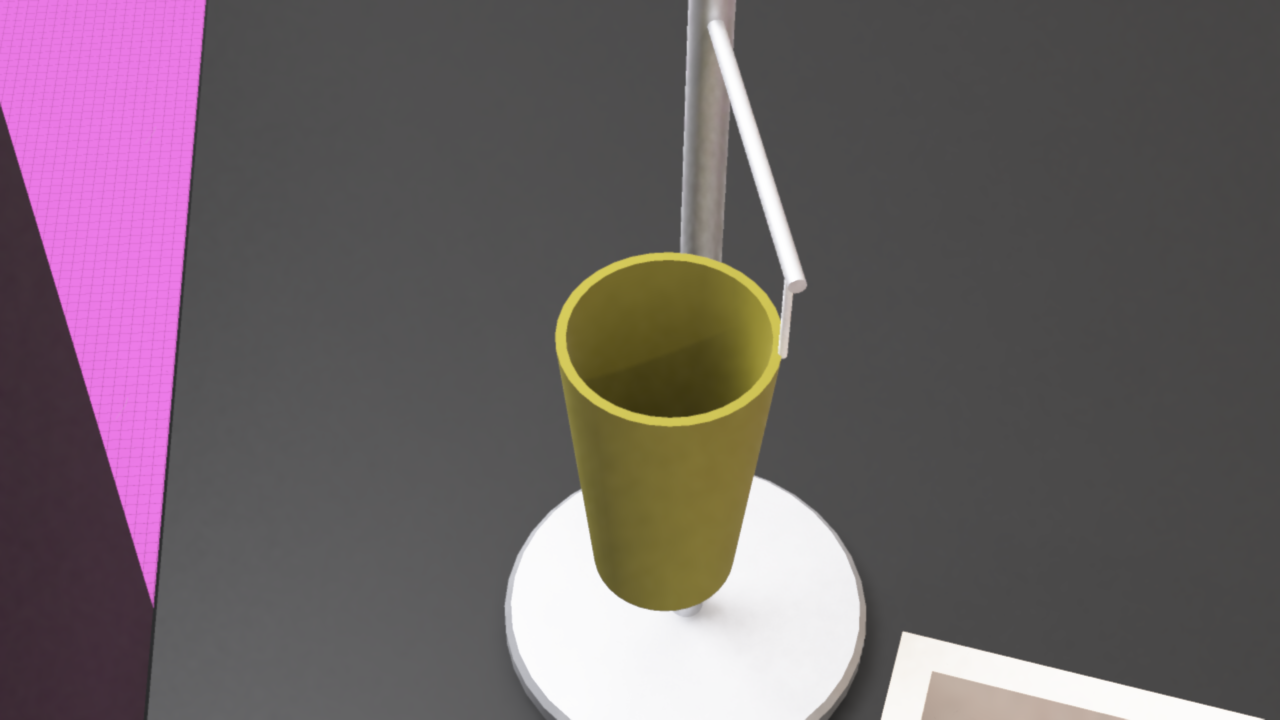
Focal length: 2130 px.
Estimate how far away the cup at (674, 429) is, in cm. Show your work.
Real size ≈ 5.8 cm
Edges: (574, 448), (768, 413)
Apparent size = √((768 − 574)² + (448 − 413)²) = 197 px
Distance from the camera = focal length × real size / apparent size = 2130 × 5.8 / 197 = 62.7 cm
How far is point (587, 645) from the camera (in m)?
0.888
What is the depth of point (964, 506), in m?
0.952
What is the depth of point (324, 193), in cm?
107.4
